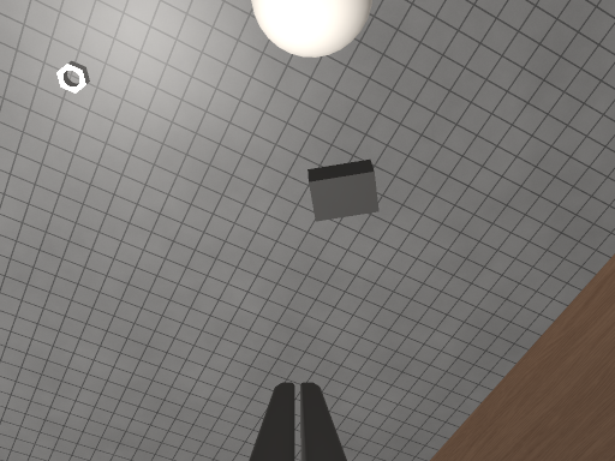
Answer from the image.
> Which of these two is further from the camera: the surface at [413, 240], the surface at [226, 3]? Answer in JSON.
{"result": "surface at [413, 240]"}
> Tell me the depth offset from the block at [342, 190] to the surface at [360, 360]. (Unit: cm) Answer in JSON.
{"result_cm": 10.2}
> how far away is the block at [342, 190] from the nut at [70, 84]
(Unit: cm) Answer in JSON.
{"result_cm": 18.7}
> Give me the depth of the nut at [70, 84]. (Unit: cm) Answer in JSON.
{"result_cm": 36.9}
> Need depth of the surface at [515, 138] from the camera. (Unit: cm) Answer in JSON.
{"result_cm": 40.2}
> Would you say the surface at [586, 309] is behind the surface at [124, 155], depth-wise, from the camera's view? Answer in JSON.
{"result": true}
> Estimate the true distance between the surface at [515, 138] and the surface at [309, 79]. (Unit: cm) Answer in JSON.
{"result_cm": 14.8}
